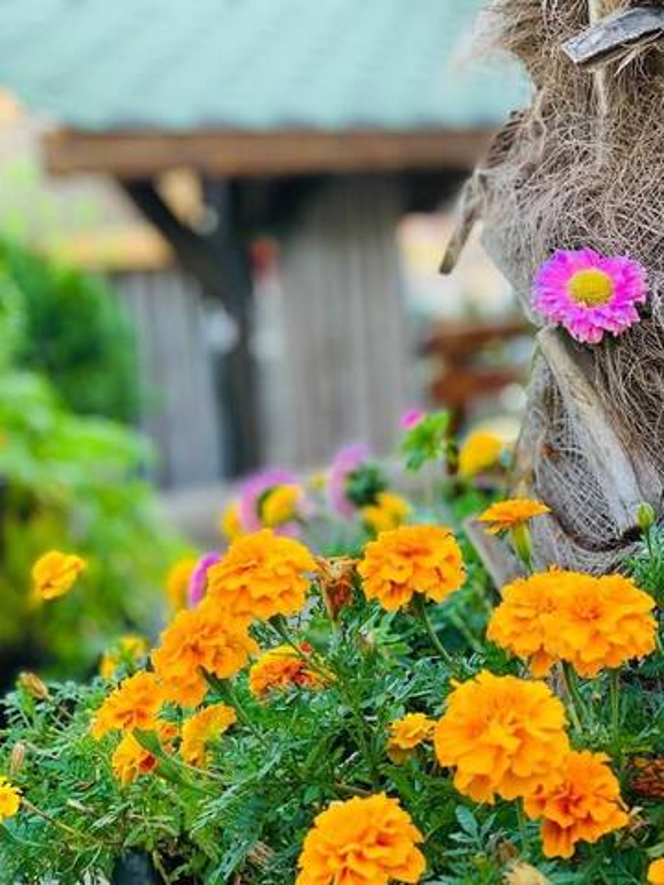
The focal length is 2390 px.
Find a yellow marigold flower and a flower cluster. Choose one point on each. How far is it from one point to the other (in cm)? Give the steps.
Yellow marigold flower: at (500, 736), depth ≈ 95.5 cm
Flower cluster: at (574, 622), depth ≈ 100.7 cm
Gap across the image ≈ 5.4 cm
Depth gap = 100.7 - 95.5 = 5.2 cm
Straight-line distance = √(gap across the image² + depth gap²) = √(5.4² + 5.2²) = 7.5 cm
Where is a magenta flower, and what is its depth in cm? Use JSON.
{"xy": [589, 294], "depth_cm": 117.4}
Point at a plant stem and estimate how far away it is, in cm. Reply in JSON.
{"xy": [615, 710], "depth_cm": 105.8}
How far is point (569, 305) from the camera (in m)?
1.19
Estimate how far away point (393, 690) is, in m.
1.11
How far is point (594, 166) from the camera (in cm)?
123.2
